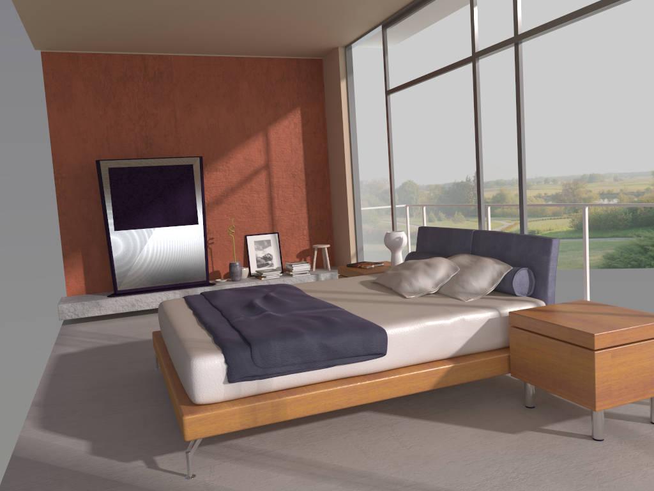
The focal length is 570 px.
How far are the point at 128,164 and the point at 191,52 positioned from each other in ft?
5.42

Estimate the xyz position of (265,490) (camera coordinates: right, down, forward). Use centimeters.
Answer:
(-28, 111, 256)

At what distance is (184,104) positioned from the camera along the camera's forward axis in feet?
23.5

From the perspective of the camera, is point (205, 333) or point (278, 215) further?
point (278, 215)

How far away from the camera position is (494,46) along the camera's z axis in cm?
458

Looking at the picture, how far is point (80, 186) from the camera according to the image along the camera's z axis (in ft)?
22.3

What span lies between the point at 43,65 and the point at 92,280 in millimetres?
2569

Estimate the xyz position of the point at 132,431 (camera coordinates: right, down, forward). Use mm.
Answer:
(-1142, 1090, 3326)

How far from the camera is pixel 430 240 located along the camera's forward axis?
4.95 m

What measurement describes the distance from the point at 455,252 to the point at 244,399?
237 centimetres

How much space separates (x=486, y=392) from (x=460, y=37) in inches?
857

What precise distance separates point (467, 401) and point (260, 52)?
17.7 feet

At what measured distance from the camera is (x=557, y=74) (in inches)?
860

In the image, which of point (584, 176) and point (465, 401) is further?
point (584, 176)

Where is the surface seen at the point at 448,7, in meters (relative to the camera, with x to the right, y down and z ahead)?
(1.28, -2.49, 5.94)

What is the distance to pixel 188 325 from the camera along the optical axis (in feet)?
11.3

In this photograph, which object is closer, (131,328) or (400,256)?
(400,256)

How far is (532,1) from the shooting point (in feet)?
71.6

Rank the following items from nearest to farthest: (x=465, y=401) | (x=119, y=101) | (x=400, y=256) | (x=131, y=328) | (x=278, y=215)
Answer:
1. (x=465, y=401)
2. (x=400, y=256)
3. (x=131, y=328)
4. (x=119, y=101)
5. (x=278, y=215)

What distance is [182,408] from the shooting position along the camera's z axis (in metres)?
2.80

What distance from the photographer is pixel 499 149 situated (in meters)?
22.8

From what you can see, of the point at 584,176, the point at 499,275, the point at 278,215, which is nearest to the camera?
the point at 499,275

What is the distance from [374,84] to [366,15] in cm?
1867
